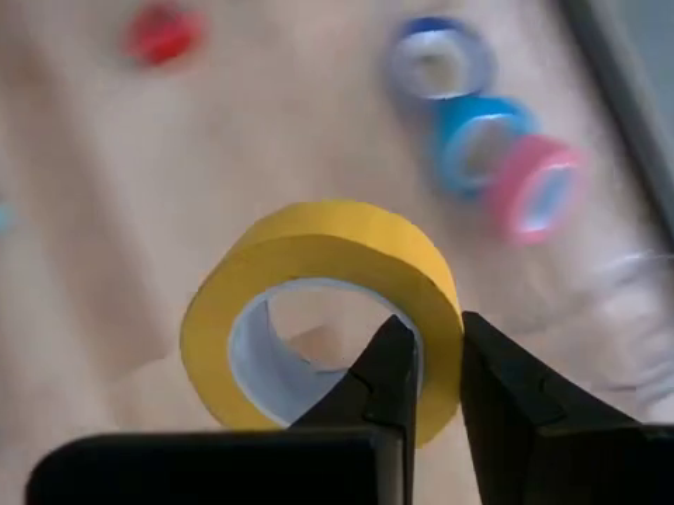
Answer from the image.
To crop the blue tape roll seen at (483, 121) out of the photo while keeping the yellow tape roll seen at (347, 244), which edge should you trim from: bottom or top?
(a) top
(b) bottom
a
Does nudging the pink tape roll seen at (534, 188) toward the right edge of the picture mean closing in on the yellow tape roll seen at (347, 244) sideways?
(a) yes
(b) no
b
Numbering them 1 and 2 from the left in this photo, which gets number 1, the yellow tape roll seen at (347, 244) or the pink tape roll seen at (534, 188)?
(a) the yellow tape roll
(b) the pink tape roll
a
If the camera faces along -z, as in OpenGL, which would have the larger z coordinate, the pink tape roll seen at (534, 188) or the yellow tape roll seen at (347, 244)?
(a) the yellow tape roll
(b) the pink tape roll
a
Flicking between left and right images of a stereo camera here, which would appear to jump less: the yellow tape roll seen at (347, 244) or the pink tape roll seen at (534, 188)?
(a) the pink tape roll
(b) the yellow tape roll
a
